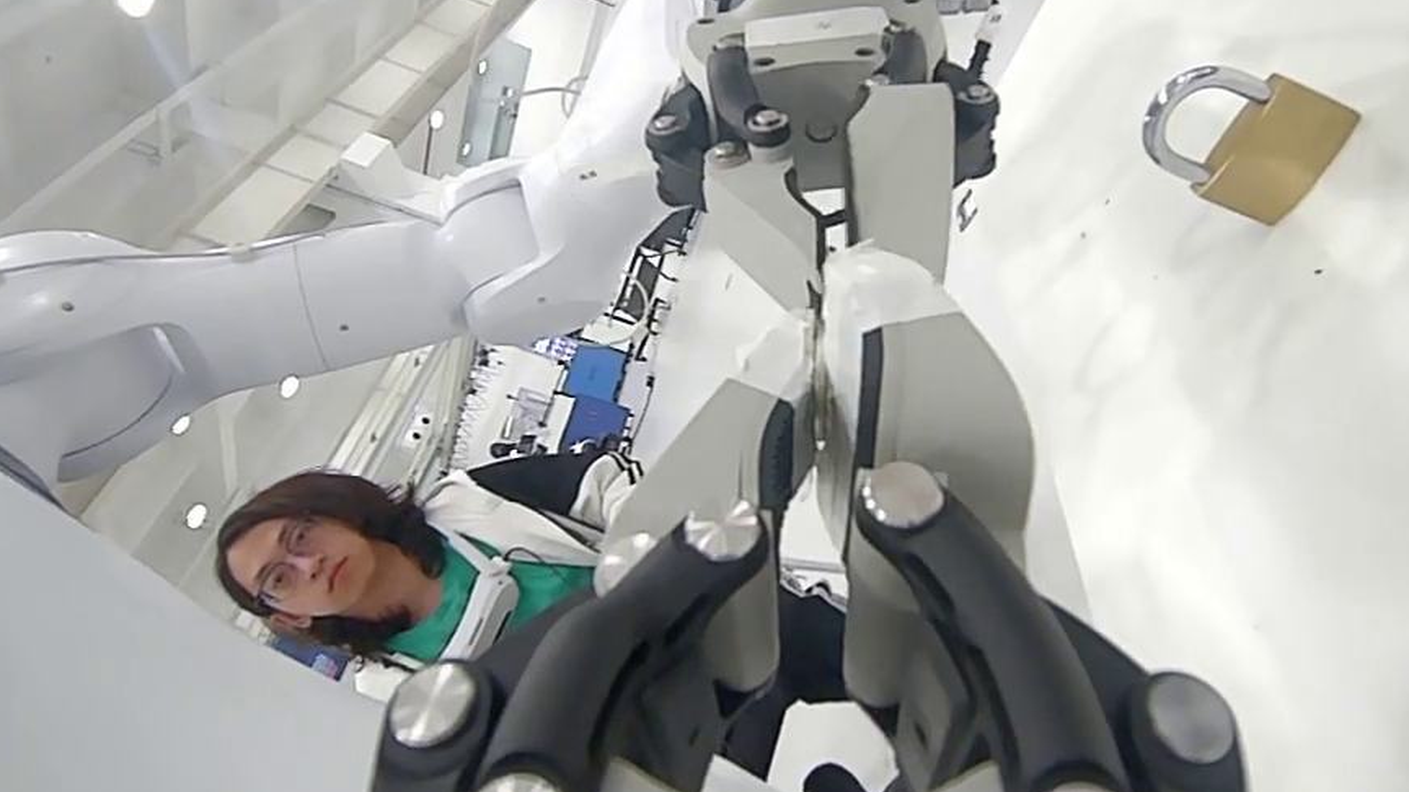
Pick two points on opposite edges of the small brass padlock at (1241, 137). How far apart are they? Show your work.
Real span ≈ 4.4 cm
Edge pixels: (1210, 201), (1272, 76)
Span in pixels = √((1272 − 1210)² + (201 − 76)²) = 140 px
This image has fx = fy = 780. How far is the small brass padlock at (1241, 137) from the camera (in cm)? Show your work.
Distance = focal length × real span / span in pixels = 780 × 4.4 / 140 = 24.5 cm
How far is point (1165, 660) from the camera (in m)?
0.26
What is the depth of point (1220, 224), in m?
0.29
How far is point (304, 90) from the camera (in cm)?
508.2
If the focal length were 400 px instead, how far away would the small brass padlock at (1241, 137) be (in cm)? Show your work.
Distance = focal length × real span / span in pixels = 400 × 4.4 / 140 = 12.6 cm
